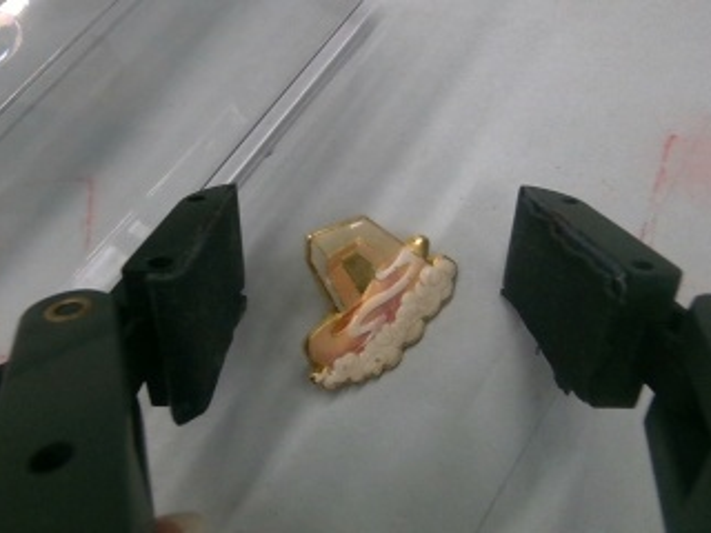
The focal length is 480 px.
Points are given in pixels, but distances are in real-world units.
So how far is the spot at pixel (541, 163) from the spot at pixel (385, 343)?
5.8 cm
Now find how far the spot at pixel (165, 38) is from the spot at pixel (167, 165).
3.9 cm
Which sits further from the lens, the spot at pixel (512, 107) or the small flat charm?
the spot at pixel (512, 107)
